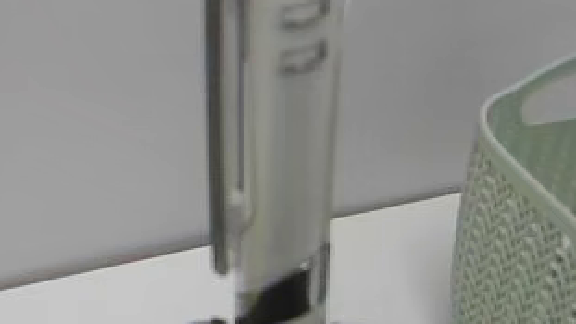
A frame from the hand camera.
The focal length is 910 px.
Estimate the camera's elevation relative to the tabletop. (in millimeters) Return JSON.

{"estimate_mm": 213}

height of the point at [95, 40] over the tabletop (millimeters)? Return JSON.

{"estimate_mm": 86}

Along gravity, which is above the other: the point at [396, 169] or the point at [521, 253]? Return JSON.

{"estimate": "point at [521, 253]"}

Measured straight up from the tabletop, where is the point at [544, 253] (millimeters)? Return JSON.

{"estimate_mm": 74}

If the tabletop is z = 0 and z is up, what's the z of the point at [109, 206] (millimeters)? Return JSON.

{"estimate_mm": 20}

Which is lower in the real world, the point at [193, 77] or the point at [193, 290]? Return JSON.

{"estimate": "point at [193, 290]"}

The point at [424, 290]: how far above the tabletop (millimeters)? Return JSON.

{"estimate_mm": 0}

